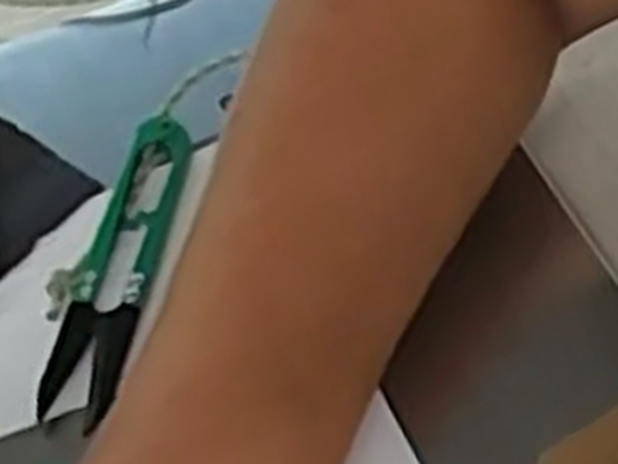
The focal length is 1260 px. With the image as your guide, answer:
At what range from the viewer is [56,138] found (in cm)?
45.1

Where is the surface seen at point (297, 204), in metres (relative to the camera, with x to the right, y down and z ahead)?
(-0.002, -0.007, 0.326)

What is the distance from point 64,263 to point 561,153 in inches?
6.25

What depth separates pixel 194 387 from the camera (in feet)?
1.018

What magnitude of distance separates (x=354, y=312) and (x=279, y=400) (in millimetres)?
30

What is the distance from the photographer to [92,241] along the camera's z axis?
0.412 meters

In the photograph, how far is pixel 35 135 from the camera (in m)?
0.455

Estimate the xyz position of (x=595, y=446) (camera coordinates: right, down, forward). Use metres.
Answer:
(0.076, 0.058, 0.335)

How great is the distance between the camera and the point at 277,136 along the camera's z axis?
33.5cm

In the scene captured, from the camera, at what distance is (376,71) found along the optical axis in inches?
13.18

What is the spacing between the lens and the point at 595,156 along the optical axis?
0.409 m

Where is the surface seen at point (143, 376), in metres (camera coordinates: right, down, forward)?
(-0.038, 0.034, 0.317)

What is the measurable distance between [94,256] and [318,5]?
11.3 cm

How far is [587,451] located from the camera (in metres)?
0.334

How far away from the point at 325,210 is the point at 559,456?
9.2 cm

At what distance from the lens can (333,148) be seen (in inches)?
12.97
